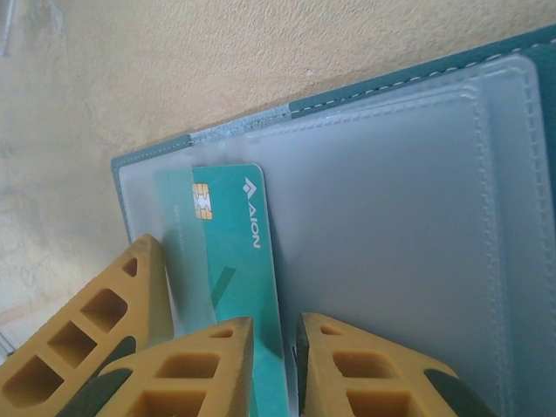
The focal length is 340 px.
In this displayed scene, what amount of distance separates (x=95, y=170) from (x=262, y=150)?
0.375 ft

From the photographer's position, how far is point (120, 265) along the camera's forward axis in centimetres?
10.9

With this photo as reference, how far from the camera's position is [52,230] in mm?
230

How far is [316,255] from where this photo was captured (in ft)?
0.283

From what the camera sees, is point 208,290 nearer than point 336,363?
No

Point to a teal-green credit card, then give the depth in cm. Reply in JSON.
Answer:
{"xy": [227, 252], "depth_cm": 10.2}

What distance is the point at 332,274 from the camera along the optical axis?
8.5 centimetres

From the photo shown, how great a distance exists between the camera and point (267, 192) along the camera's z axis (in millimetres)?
90

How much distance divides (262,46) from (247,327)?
70 mm

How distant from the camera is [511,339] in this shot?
63 millimetres

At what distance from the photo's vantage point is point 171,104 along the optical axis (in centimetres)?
11.5

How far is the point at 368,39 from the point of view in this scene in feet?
0.229

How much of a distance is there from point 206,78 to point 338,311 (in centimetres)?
7.6

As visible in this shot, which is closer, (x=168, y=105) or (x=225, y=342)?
(x=225, y=342)

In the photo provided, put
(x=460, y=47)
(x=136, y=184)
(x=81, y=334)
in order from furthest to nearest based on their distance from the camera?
(x=136, y=184), (x=81, y=334), (x=460, y=47)

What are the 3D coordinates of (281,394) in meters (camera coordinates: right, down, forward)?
(0.001, 0.056, 0.103)

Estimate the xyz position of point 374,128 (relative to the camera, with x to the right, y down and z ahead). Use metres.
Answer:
(0.019, -0.016, 0.068)
